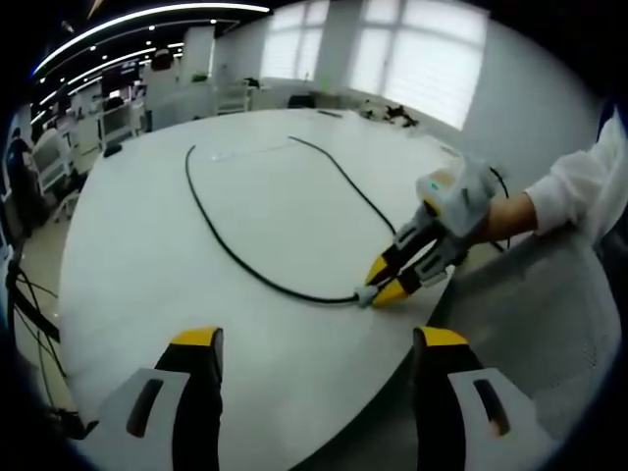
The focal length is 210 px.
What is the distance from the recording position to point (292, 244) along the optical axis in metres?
0.309

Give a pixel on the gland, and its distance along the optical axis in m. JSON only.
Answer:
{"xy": [365, 295], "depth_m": 0.247}

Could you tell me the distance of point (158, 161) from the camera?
1.478 feet

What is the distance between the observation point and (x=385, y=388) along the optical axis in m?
0.174

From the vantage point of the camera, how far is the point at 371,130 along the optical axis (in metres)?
1.036

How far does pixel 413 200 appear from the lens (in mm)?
484

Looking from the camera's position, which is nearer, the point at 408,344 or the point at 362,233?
the point at 408,344

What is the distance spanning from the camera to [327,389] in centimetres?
16.9

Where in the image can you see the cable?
(236, 257)

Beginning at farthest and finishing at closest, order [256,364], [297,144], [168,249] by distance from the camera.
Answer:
[297,144], [168,249], [256,364]

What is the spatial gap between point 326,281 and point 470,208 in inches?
7.67

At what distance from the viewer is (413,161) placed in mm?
744

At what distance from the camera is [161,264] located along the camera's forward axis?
9.22 inches

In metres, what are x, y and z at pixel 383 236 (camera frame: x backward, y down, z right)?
(-0.357, 0.000, 0.119)

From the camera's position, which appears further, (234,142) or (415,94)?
(415,94)

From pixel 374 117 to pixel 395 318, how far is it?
1539 millimetres

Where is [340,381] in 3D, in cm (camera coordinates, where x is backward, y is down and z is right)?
(-17.8, 15.0, 2.6)

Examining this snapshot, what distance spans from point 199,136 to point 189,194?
418 millimetres

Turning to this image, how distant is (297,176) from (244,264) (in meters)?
0.276
